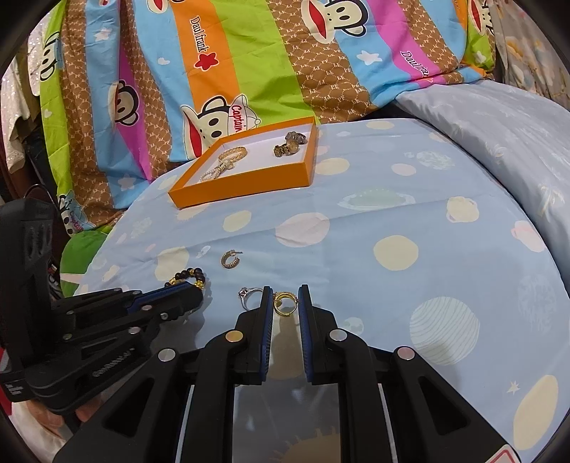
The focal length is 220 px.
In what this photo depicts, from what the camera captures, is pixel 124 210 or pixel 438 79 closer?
pixel 438 79

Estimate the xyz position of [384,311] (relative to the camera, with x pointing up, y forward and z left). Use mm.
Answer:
(-45, 125, -62)

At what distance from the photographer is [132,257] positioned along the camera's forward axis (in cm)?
26.4

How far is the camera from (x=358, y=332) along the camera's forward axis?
12.1 cm

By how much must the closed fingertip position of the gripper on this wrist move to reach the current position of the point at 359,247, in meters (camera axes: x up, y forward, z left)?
(0.031, 0.037, -0.056)

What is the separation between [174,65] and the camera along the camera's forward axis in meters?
0.42

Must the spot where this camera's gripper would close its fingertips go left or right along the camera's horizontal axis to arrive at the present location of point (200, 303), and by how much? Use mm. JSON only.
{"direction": "left", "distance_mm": 74}

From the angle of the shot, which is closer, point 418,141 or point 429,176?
point 429,176

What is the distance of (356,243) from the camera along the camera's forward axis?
0.555ft

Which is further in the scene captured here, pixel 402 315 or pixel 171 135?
pixel 171 135

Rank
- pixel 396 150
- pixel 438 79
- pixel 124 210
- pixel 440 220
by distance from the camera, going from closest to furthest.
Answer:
pixel 440 220 → pixel 396 150 → pixel 438 79 → pixel 124 210

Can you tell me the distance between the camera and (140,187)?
0.60 metres

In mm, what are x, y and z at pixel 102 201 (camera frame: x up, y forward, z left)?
(119, 507, 577)

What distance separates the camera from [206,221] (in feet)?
0.84

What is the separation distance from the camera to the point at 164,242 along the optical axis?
0.26 metres

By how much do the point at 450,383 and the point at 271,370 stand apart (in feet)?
0.36

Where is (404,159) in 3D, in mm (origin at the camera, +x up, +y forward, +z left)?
(100, 234, -147)

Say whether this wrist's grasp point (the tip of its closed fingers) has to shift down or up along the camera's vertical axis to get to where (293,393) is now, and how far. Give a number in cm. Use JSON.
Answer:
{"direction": "down", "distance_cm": 5.3}

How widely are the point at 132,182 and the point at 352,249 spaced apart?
72.7cm

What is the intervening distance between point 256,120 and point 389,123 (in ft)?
1.06

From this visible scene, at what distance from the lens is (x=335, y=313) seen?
135 millimetres

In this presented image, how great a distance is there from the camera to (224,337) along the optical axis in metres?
0.07

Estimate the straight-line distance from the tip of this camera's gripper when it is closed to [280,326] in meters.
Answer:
0.02

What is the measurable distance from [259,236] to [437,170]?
0.21m

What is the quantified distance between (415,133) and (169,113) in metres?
0.62

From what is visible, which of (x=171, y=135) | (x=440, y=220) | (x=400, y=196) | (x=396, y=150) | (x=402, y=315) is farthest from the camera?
(x=171, y=135)

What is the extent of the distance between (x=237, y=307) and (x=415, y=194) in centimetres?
19.2
